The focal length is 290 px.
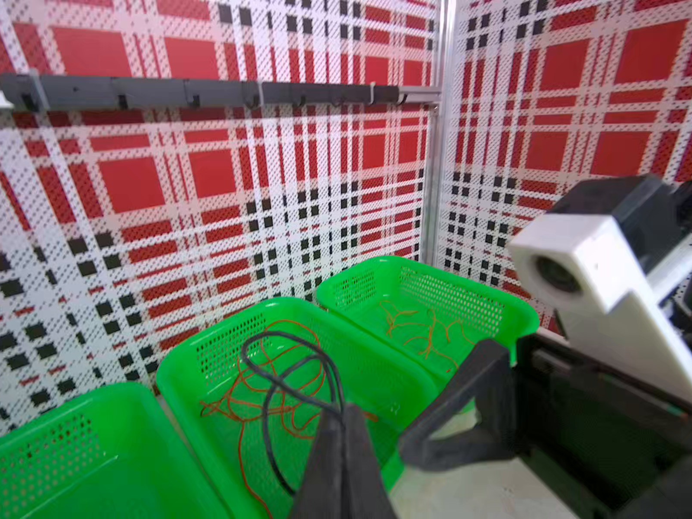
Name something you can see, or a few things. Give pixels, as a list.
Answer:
- black cable (264,422)

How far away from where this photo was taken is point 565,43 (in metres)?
0.54

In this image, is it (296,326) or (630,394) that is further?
(296,326)

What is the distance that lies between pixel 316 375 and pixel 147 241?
352mm

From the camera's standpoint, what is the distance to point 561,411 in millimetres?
150

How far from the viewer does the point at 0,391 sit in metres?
0.40

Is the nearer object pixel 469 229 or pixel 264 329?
pixel 264 329

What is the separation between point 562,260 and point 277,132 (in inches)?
20.42

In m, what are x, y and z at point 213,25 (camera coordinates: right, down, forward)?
(-0.193, -0.318, 0.416)

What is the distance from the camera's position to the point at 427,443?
156mm

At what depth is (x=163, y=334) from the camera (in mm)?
526

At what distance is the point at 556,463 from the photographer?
155 millimetres

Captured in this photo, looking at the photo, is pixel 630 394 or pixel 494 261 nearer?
pixel 630 394

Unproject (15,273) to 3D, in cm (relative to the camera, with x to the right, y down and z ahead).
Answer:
(-43.3, 1.7, 37.4)

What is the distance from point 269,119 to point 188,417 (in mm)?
446

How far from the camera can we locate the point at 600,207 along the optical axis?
0.11 meters

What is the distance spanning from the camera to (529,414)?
0.568 ft

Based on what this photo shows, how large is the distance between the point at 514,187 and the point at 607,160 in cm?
16.3
